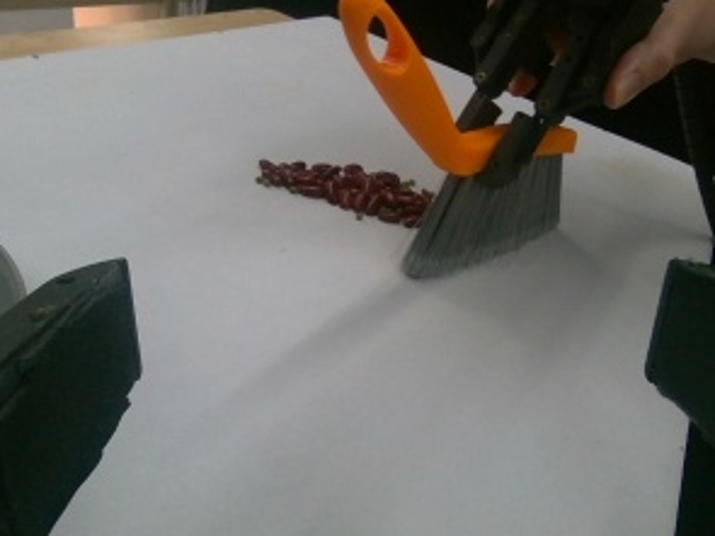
How far into the scene is the spot at x=546, y=505, counting from the camera, in centimeters? Return JSON.
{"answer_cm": 20.2}
Give the 3D distance separating the spot at x=546, y=505 and the spot at x=483, y=301. Answer in centimeters. Return JSON.
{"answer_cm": 11.5}
Tell me the distance from the camera to the spot at x=241, y=23. Answer in centimeters. Return JSON.
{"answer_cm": 63.4}
camera to the spot at x=483, y=301 distance pls
Answer in centimeters. Return JSON.
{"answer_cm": 29.2}
Do you think the spot at x=241, y=348 or the spot at x=219, y=449 is closer to the camera? Return JSON.
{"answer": "spot at x=219, y=449"}
Which is farther from the spot the photo was taken from, the spot at x=706, y=532 or the spot at x=410, y=248? Return JSON.
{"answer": "spot at x=410, y=248"}
